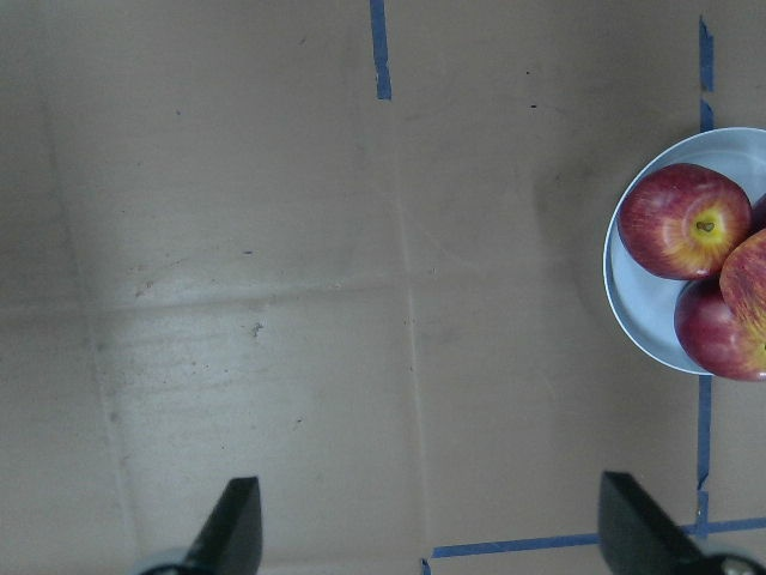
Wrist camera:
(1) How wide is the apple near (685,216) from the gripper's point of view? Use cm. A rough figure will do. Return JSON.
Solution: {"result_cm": 7}
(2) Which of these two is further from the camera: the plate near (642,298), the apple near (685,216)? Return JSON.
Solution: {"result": "plate"}
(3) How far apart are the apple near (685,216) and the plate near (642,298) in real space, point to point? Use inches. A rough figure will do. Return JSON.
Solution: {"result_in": 4}
